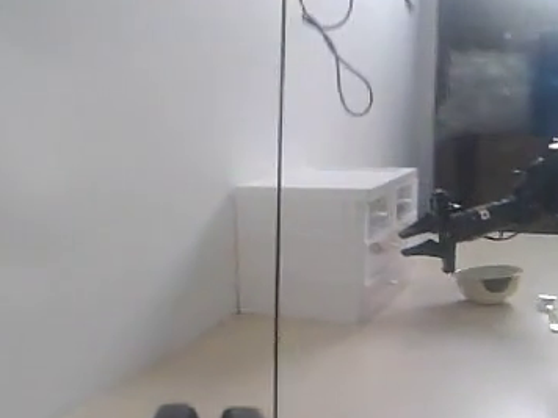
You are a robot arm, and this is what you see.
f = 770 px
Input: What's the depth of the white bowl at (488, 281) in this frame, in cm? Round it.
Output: It's about 140 cm away.
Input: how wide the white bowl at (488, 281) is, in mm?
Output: 74 mm
